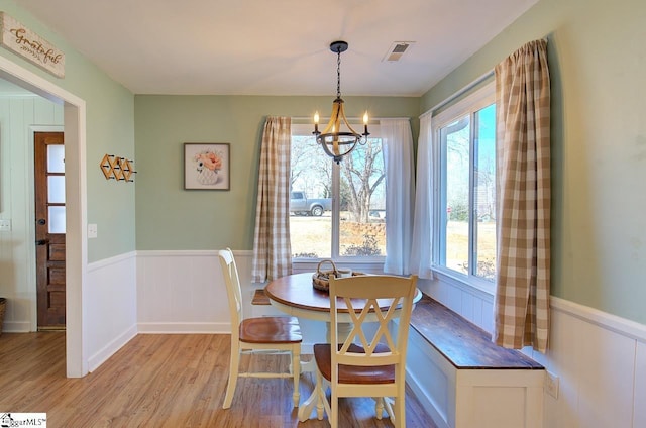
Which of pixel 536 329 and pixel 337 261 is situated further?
pixel 337 261

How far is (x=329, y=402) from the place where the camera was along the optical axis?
2.20 m

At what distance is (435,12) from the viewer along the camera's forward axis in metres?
1.94

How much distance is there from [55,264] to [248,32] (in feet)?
10.3

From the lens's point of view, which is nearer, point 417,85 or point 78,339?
point 78,339

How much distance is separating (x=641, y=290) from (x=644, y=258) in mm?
127

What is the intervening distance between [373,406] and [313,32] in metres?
2.56

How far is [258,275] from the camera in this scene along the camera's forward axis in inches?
125

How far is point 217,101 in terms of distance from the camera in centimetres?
336

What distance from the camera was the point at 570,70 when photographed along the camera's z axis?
5.27 feet

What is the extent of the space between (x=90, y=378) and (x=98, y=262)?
0.89 metres

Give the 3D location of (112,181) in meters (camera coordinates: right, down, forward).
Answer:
(-1.93, -0.30, 2.94)

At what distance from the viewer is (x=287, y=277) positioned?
105 inches

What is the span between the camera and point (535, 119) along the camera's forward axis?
1723 mm

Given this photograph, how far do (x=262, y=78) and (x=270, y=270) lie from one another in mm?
1820

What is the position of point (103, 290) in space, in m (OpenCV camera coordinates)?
(-1.91, 0.66, 2.78)

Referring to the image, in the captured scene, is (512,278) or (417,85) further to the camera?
(417,85)

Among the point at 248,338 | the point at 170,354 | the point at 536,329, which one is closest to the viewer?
the point at 536,329

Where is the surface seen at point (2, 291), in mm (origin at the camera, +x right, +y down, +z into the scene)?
(-3370, 812, 3369)

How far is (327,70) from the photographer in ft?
9.00

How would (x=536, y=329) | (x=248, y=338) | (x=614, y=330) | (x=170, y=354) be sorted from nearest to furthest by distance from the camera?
1. (x=614, y=330)
2. (x=536, y=329)
3. (x=248, y=338)
4. (x=170, y=354)

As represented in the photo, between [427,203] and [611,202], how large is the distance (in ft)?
5.68

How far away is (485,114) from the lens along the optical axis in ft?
7.87
